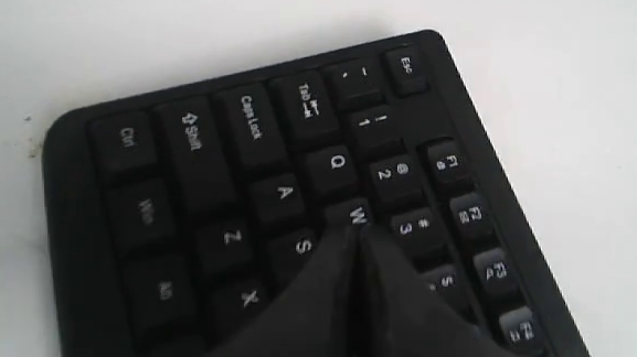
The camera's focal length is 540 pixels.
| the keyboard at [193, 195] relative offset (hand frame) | 2 inches left, 0 inches up and 2 inches forward |
